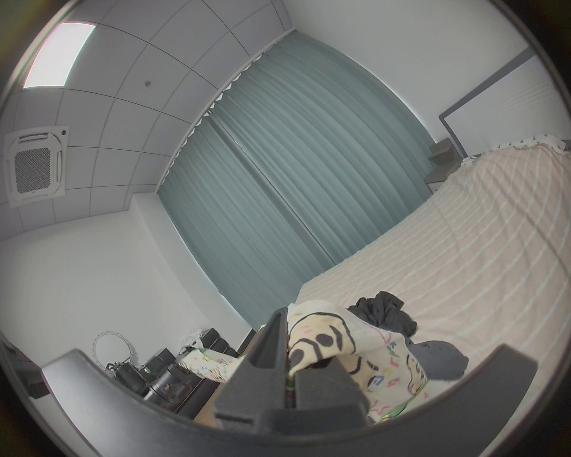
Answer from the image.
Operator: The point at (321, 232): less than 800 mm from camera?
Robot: no
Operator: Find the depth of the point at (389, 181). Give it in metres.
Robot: 1.302 m
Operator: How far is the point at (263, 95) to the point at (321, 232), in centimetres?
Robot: 172.6 cm
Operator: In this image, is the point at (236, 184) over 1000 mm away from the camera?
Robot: yes
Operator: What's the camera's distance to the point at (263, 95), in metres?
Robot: 1.443 m
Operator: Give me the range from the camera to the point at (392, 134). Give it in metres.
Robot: 1.191 m
